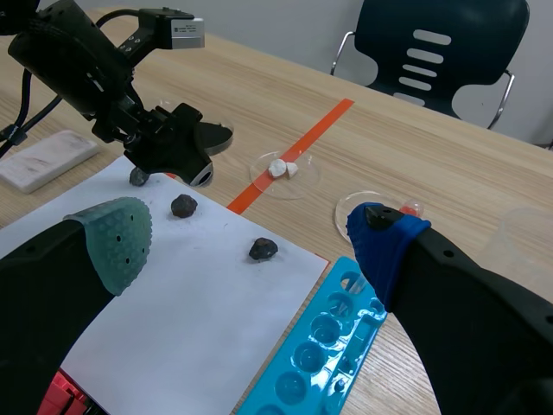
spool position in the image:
spool not visible
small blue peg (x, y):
no small blue peg in this image
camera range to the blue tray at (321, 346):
28 cm
